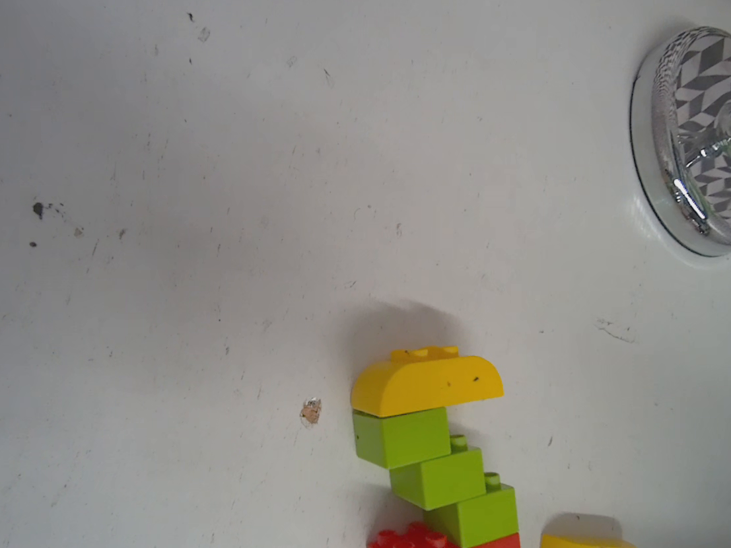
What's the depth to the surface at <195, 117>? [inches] 8.0 in.
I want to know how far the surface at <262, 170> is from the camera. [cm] 21.4 cm from the camera.
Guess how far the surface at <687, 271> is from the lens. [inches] Depth: 13.5 in.
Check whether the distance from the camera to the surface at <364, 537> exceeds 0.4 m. No.
